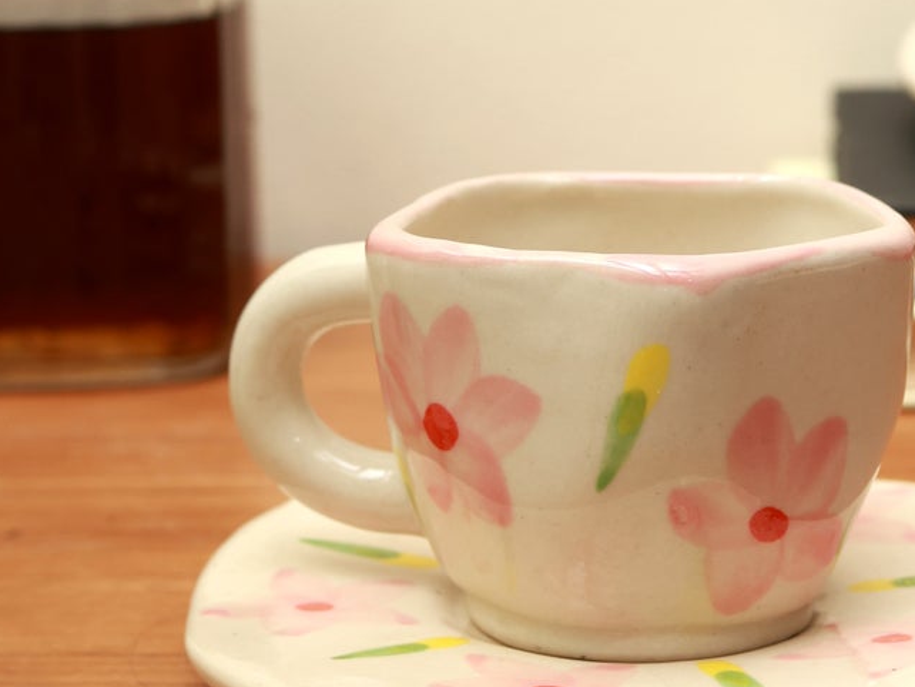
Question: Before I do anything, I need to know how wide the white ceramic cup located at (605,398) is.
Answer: 0.080 m.

